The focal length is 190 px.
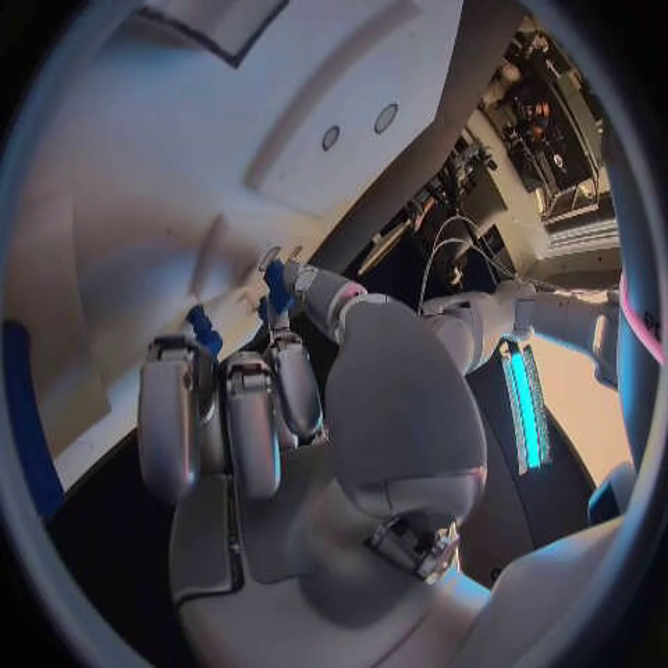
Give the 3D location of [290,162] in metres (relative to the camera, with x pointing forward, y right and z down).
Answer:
(0.079, -0.020, -0.070)

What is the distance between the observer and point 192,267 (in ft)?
0.280

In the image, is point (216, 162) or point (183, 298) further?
point (183, 298)

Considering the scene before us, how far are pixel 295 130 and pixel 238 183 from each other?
33mm

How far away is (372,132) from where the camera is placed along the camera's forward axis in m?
0.098

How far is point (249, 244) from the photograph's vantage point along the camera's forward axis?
0.358 ft

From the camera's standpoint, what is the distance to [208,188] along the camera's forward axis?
2.38 inches

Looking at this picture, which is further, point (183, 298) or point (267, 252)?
point (267, 252)

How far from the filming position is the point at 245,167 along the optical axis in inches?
2.62

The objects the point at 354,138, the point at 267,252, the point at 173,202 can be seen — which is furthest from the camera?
the point at 267,252

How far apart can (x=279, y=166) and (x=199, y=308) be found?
9.6 centimetres

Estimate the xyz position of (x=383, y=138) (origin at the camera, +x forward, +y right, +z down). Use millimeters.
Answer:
(113, 43, -123)

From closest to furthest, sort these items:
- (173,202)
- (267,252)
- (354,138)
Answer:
(173,202), (354,138), (267,252)

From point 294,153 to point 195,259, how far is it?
0.068 metres

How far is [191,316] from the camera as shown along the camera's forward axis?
0.115 m

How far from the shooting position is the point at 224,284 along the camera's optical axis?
0.382 ft

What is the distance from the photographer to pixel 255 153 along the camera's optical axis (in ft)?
0.210

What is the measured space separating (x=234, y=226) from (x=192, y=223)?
0.025 metres

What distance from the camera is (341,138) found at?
0.286ft

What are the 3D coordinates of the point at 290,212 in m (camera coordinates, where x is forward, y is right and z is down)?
(0.119, -0.027, -0.068)

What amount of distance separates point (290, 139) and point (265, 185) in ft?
0.076

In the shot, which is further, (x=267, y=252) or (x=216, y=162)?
(x=267, y=252)
